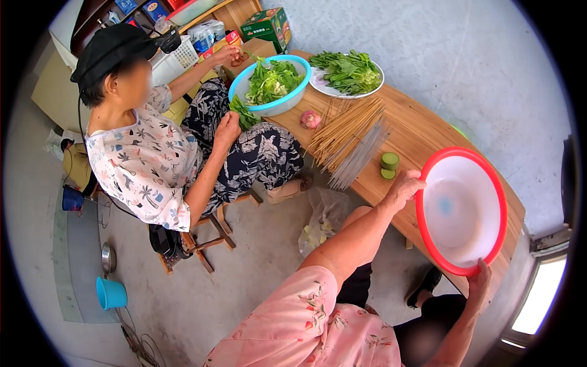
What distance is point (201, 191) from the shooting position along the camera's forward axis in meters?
0.475

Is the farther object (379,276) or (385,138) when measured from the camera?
(379,276)

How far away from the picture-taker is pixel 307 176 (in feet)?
3.052

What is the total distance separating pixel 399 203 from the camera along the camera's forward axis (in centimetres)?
33.8

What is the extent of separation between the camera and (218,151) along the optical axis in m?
0.498

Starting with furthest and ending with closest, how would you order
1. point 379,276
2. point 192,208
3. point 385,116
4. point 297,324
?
point 379,276, point 385,116, point 192,208, point 297,324

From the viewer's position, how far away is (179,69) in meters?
0.721

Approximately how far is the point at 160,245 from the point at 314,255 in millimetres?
729

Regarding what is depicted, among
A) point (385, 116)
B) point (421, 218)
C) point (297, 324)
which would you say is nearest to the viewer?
point (297, 324)

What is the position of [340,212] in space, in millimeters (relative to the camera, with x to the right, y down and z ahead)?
(200, 117, 712)

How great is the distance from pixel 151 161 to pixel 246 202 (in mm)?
633

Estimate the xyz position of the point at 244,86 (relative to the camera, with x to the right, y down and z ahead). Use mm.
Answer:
(-220, -465, 805)

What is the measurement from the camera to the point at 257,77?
29.60 inches

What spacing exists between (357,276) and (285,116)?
63.7cm

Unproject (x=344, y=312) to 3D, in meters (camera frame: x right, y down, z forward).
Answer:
(0.109, 0.258, 0.296)

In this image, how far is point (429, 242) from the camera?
345mm

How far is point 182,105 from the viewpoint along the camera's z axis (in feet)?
2.970

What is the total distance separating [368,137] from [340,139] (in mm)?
104

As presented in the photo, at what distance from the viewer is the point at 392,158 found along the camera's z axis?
0.532m

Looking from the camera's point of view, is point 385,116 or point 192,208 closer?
point 192,208

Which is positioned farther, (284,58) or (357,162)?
(284,58)

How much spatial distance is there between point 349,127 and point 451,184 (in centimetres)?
42.9

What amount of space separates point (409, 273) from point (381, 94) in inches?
31.45
